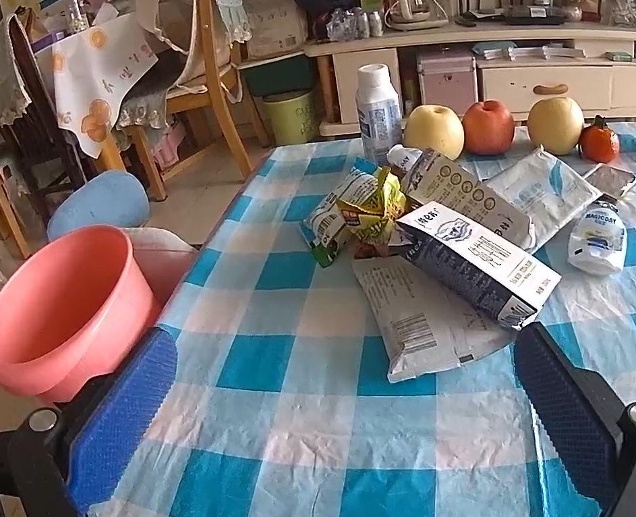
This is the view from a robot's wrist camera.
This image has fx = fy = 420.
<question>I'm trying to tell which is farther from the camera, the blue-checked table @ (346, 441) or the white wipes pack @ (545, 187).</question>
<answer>The white wipes pack.</answer>
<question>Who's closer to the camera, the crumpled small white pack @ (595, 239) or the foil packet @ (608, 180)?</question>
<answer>The crumpled small white pack.</answer>
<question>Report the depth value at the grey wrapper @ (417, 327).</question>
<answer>29.3 cm.</answer>
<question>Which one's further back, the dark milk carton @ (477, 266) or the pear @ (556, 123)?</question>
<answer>The pear.</answer>
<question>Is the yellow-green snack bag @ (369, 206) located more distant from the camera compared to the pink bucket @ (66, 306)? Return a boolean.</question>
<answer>False</answer>
